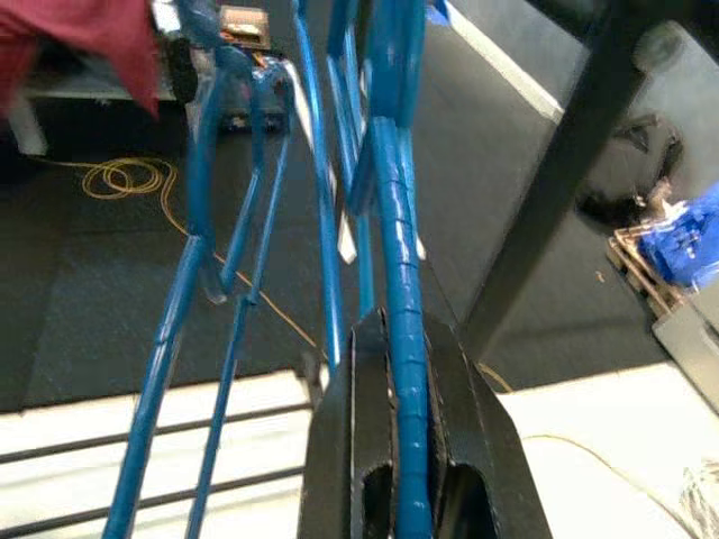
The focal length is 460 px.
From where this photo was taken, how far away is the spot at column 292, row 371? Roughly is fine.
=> around 91 centimeters
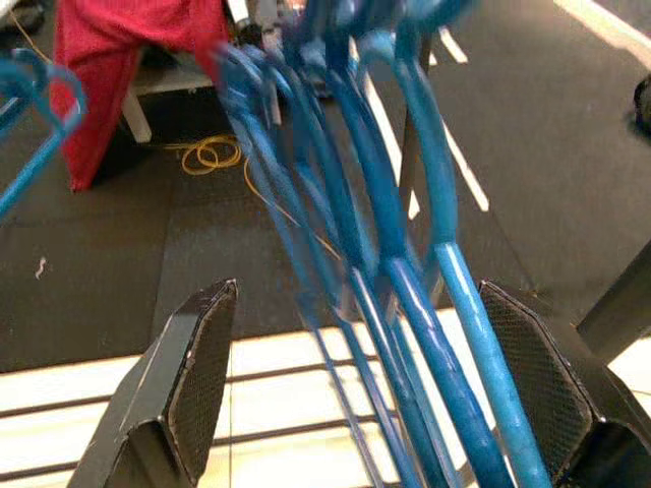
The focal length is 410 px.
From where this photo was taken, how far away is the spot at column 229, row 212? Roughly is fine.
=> around 108 centimeters
